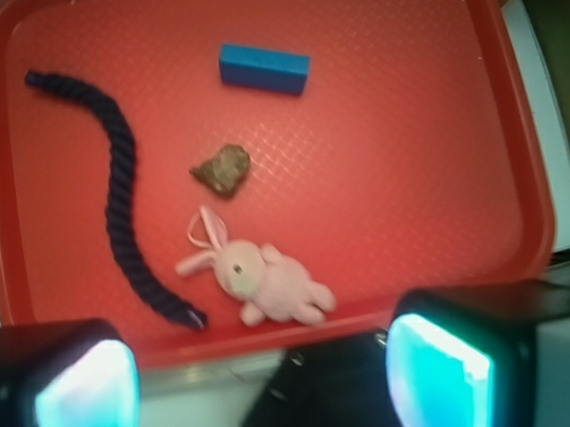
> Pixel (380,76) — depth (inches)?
Around 11 inches.
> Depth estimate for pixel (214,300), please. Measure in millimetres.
It's about 245 millimetres away.
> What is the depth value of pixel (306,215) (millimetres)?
Estimated at 256 millimetres.
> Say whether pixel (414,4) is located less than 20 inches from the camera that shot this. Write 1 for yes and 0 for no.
1
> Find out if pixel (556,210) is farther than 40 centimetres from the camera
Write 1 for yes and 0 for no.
0
